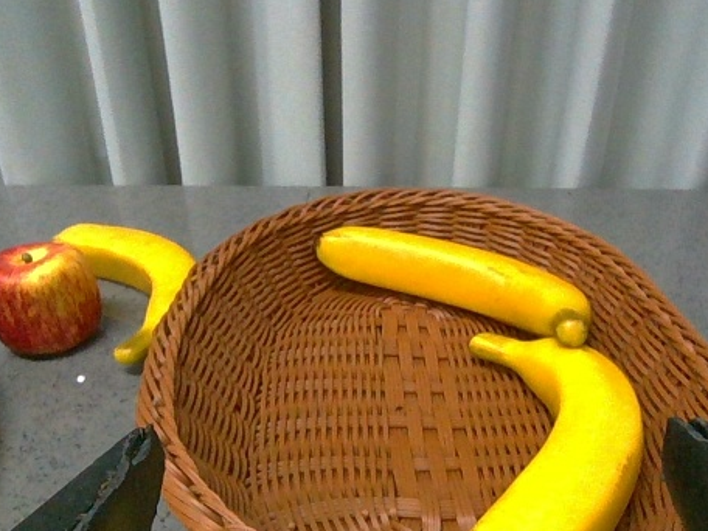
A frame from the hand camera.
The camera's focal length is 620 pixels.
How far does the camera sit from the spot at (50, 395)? 35.2cm.
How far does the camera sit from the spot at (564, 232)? 39.6cm.
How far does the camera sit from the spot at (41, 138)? 65.9cm.
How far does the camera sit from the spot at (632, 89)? 64.3cm.
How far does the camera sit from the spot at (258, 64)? 64.0cm.
